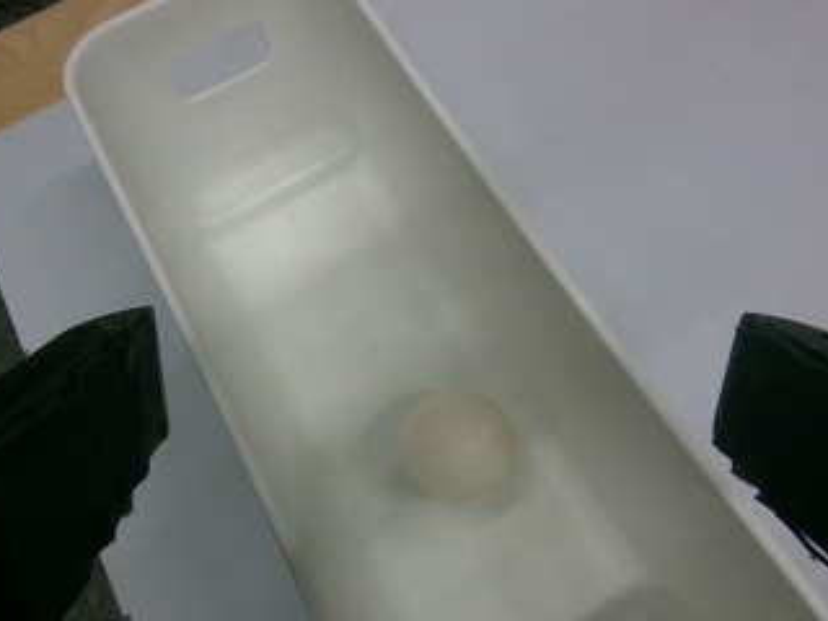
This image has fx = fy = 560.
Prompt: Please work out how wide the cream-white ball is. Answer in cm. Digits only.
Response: 4.4

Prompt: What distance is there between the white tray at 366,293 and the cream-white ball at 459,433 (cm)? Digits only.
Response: 7.2

